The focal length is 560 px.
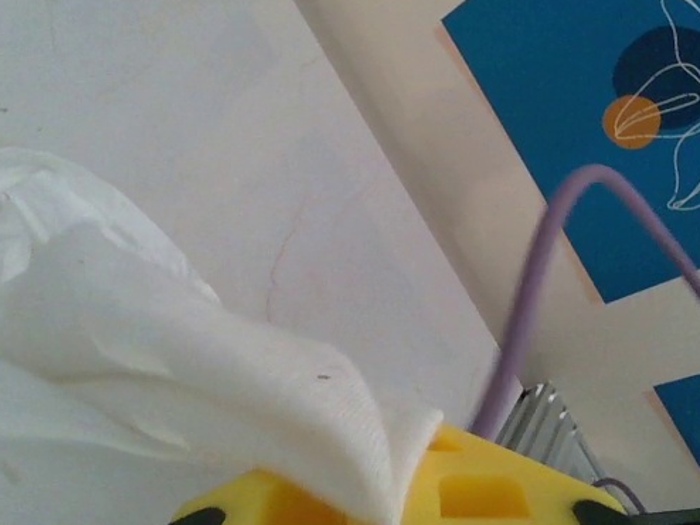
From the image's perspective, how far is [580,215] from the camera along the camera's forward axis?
66.7cm

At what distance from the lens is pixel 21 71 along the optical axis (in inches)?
16.23

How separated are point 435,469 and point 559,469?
71.1cm

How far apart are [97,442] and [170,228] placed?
16.6 centimetres

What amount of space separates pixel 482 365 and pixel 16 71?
54.6 centimetres

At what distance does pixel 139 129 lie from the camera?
462mm

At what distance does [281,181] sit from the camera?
0.553m

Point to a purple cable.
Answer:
[526,293]

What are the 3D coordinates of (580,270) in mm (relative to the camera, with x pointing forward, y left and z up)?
(690, -293, -11)

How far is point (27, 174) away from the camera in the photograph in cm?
38.3

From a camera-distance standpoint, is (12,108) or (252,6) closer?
(12,108)

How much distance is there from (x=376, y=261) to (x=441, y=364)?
0.136 metres

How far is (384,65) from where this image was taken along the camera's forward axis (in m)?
0.738

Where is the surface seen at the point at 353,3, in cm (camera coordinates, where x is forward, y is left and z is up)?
(73.1, -0.5, 34.7)

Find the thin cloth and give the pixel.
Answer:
(106,310)

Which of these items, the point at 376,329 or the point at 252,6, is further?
the point at 252,6

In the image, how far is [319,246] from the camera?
1.816 feet

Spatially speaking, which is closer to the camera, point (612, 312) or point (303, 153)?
point (303, 153)

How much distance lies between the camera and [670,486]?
72.4cm
